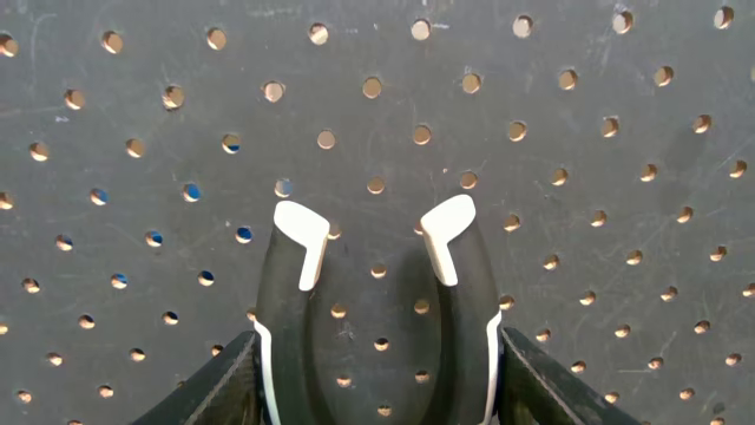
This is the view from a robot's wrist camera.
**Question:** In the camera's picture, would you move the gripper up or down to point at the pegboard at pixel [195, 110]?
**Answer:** up

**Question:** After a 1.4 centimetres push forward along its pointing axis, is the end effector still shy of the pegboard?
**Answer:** Yes.

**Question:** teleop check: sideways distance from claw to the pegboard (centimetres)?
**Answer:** left by 4.8

